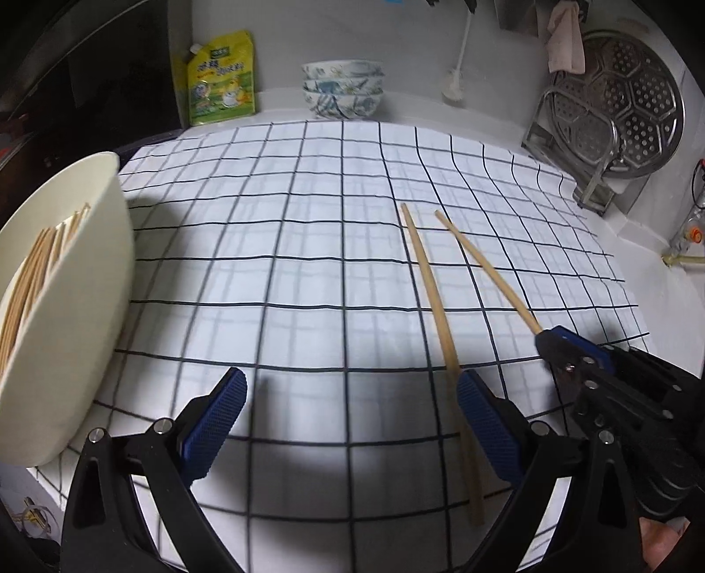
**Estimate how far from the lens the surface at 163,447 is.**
5 cm

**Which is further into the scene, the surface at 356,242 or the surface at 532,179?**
The surface at 532,179

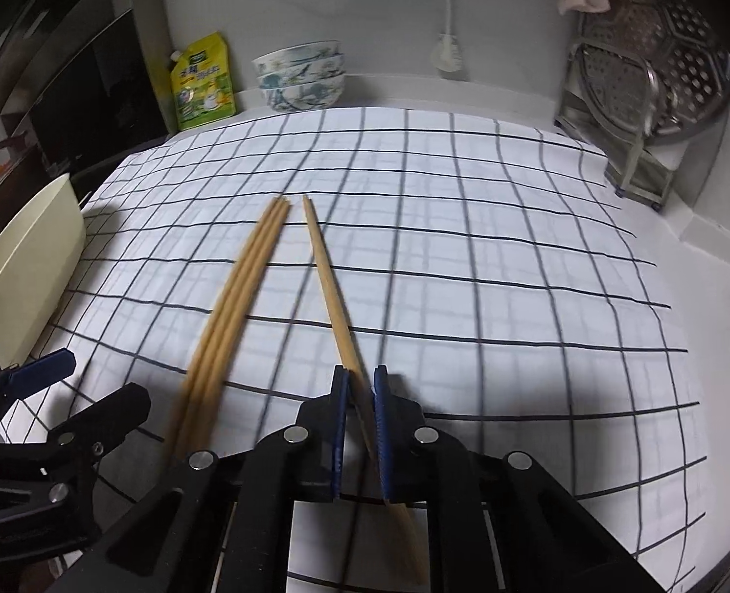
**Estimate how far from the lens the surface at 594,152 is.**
22 cm

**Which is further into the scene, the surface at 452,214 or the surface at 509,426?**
The surface at 452,214

